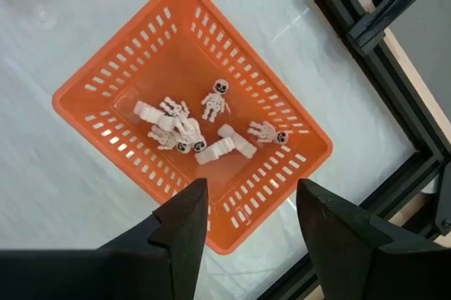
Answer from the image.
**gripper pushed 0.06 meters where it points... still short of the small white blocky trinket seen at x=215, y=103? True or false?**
True.

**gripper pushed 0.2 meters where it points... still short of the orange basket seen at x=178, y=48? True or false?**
False.

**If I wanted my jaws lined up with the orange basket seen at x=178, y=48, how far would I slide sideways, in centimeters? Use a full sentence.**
The TCP must translate sideways to align with the orange basket seen at x=178, y=48, by 5.5 centimeters left.

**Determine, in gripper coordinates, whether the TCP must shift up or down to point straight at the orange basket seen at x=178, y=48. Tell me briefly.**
It's up.

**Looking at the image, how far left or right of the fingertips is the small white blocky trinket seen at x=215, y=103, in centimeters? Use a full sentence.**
The left/right gap between the gripper fingers and the small white blocky trinket seen at x=215, y=103 measures 2.6 centimeters left.

